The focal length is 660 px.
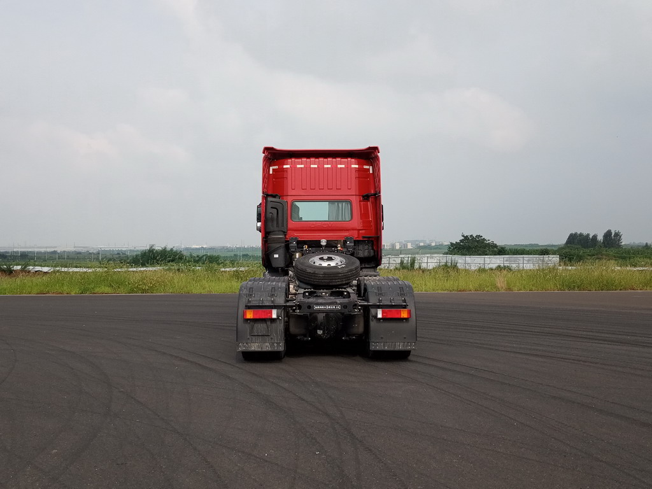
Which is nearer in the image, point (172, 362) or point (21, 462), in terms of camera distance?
point (21, 462)

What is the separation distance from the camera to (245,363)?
862 centimetres

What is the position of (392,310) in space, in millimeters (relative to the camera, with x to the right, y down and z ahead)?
(877, 868, 8633)

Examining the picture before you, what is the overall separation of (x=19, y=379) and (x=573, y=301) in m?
15.0

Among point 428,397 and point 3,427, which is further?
point 428,397

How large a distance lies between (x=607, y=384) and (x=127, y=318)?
9.93m

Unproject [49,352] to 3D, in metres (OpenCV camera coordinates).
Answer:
(-3.97, 1.55, 9.43)

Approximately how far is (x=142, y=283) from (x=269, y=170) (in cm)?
1287

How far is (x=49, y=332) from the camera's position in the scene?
11.7 meters

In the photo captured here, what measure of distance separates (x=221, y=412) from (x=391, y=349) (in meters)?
3.18

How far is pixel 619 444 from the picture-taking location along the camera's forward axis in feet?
16.3

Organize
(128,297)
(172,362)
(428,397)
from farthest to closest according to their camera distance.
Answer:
(128,297) > (172,362) > (428,397)

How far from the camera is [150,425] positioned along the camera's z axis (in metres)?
5.55

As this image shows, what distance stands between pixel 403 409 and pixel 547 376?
244 centimetres

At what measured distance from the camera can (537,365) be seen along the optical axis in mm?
8391

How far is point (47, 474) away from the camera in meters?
4.34

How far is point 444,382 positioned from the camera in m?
7.31

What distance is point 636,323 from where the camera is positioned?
42.3 feet

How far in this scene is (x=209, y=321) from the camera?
13.5m

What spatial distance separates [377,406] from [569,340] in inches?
223

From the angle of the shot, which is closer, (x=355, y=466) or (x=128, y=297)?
(x=355, y=466)

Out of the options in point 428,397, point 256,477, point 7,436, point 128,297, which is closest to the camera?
point 256,477

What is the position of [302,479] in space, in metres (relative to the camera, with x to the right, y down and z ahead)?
(-0.15, 1.51, 4.22)
